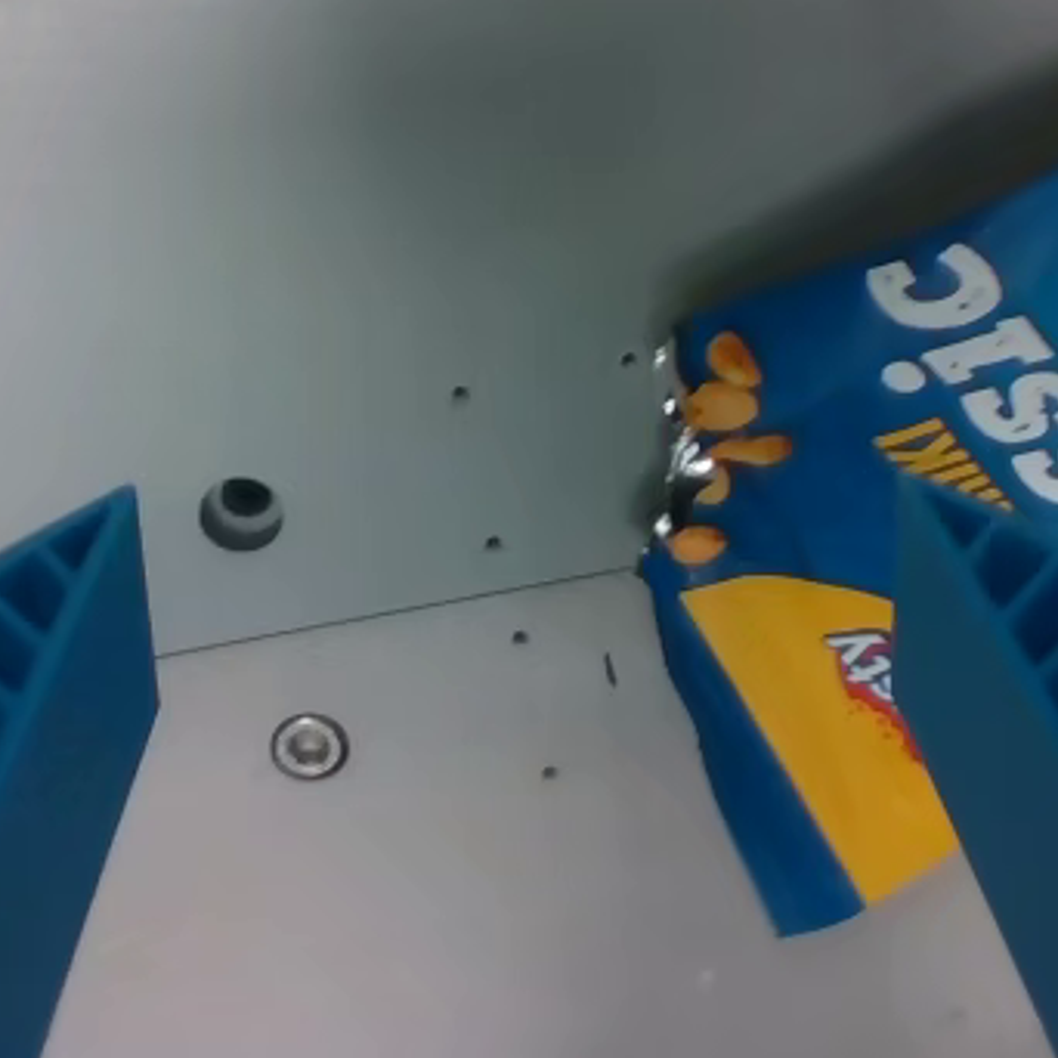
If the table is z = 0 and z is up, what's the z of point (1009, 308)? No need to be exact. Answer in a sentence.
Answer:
Its height is 4 cm.
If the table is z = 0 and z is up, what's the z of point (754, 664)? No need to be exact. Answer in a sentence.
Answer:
Its height is 3 cm.
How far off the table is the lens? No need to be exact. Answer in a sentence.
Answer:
It's 36 cm up.
